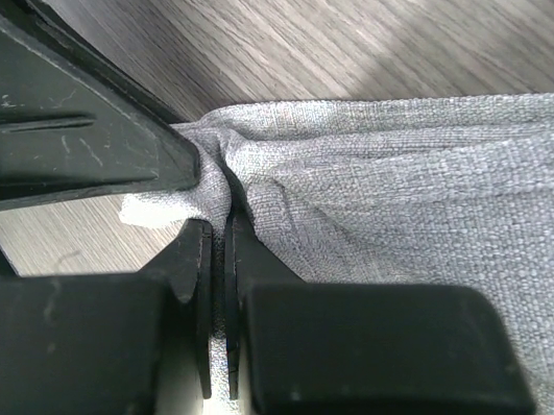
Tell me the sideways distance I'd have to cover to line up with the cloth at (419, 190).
5 centimeters to the right.
